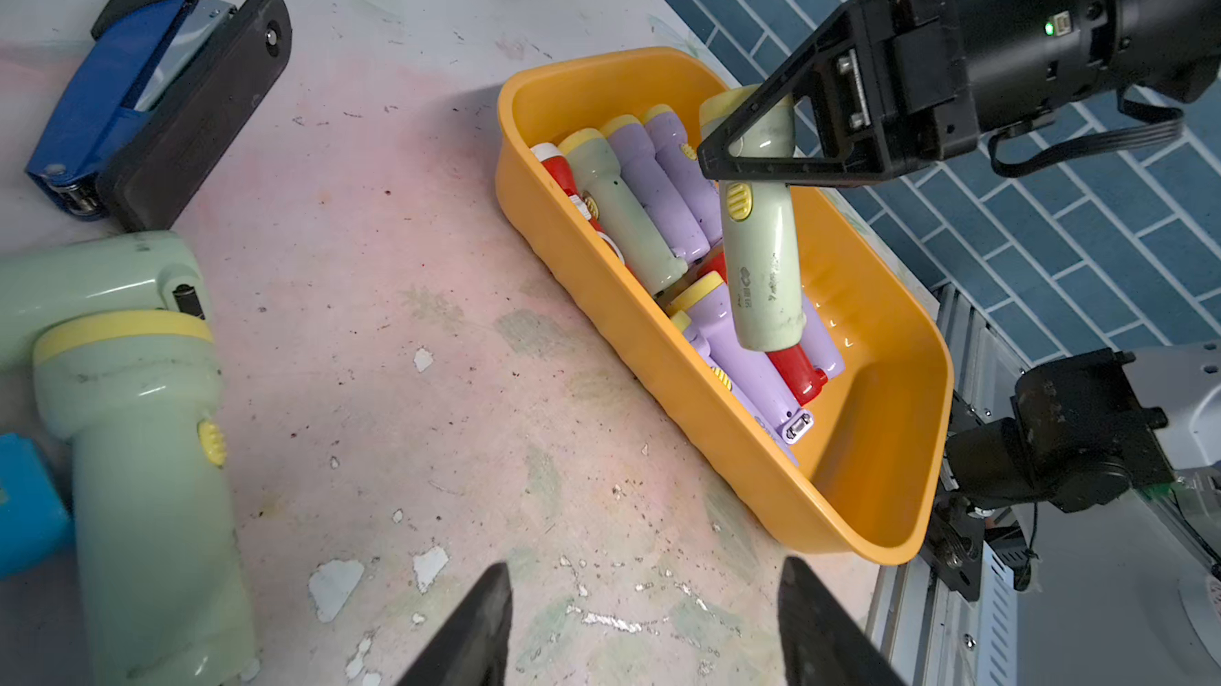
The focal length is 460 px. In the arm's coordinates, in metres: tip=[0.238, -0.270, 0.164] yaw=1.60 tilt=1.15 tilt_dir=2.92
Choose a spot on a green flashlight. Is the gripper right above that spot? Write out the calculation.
Green flashlight: pixel (761, 275)
Where the gripper would land: (476, 613)
Offset right in the image ≈ 0.082 m
Offset up in the image ≈ 0.124 m
Image right, in the arm's axes = (cos(yaw), sin(yaw)) = (cos(1.60), sin(1.60)) = (-0.029, 1.000)
Image up, in the arm's axes = (-sin(yaw), cos(yaw)) = (-1.000, -0.029)
Move = offset right · image right + offset up · image up = 0.082 · (-0.029, 1.000) + 0.124 · (-1.000, -0.029) = (-0.126, 0.078) m
Goal = tip + move = (0.238, -0.270) + (-0.126, 0.078) = (0.112, -0.192) m
Length of the move = √((-0.126)² + 0.078²) = 0.148 m
Lined up (within 0.02 m)? 0.148 ≥ 0.02, so no
